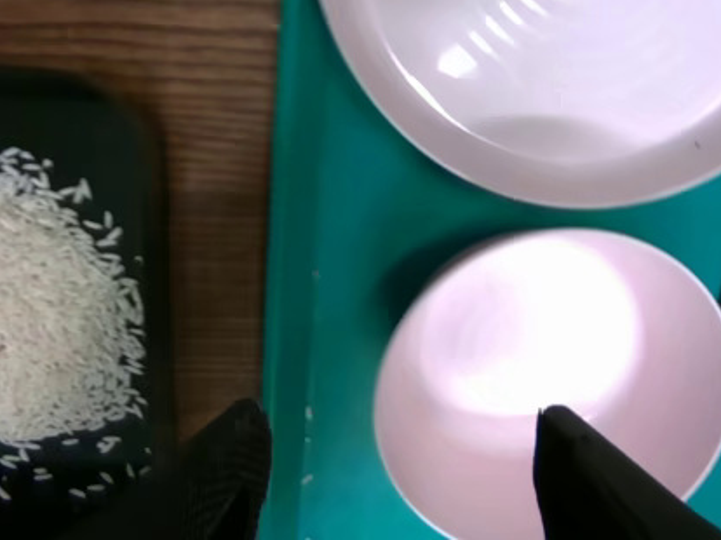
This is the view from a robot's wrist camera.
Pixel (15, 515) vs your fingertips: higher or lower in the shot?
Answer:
lower
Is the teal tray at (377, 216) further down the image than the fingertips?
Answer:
no
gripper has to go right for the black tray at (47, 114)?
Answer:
no
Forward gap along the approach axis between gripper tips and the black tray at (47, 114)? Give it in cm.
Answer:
~12 cm
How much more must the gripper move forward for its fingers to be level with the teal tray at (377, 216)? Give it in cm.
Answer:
~12 cm
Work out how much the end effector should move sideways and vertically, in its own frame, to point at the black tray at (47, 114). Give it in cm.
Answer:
12 cm to the left, 2 cm up
